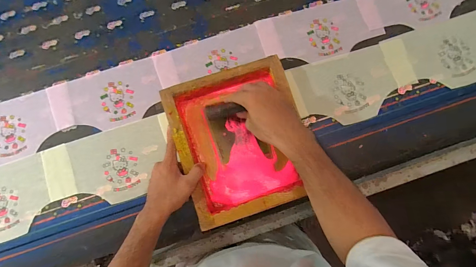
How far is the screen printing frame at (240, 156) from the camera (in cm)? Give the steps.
Opposite edges: (218, 71), (260, 212)
Physical size ~ 30.1 cm
Size in the image = sqrt((260 - 218)**2 + (212 - 71)**2) = 147 px
Focal length ~ 240 px
Depth = focal length * physical size / size in the image = 240 * 30.1 / 147 = 49.1 cm
